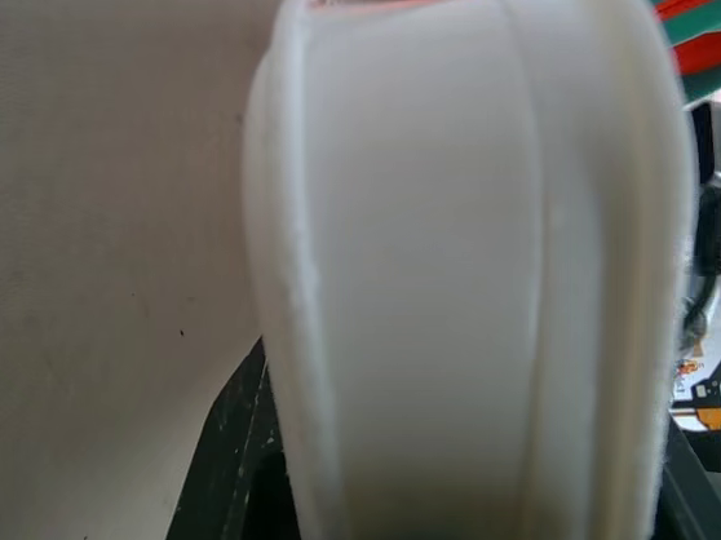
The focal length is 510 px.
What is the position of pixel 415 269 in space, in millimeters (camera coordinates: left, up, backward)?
(-6, 0, -58)

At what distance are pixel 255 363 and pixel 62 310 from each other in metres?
0.039

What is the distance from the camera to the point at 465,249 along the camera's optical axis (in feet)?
0.189

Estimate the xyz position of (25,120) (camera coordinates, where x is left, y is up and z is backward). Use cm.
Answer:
(5.7, 2.5, -8.5)

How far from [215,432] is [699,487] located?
0.207ft

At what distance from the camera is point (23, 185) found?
8.4cm

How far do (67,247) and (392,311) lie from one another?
2.55 inches

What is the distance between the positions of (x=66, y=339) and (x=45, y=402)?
0.035 ft

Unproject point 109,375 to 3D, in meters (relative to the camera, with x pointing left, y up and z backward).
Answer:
(0.046, -0.019, -0.094)

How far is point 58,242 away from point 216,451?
50mm

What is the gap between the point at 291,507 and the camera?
66mm

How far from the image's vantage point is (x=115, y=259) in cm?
9.8

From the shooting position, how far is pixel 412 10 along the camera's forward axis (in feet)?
0.196

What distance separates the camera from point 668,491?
0.064 meters

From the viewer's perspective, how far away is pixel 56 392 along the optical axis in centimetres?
8.6

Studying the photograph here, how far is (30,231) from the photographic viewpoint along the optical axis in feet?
0.278

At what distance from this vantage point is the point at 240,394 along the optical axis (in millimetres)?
71

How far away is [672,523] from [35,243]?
103mm
